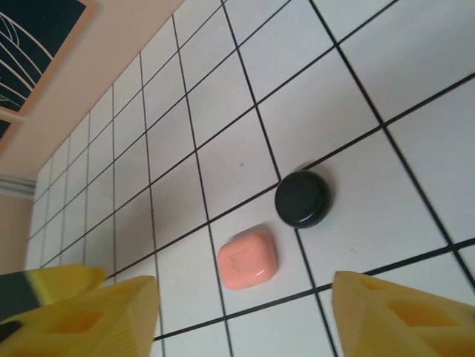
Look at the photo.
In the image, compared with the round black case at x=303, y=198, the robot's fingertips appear lower.
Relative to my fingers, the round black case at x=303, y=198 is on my right.
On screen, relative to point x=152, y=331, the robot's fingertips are higher.
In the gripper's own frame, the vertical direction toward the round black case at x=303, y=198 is down.
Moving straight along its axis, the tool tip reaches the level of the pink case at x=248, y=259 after 13 cm.
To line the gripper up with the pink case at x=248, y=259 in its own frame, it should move 1 cm right and 10 cm down.
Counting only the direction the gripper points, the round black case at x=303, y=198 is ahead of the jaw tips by 14 cm.
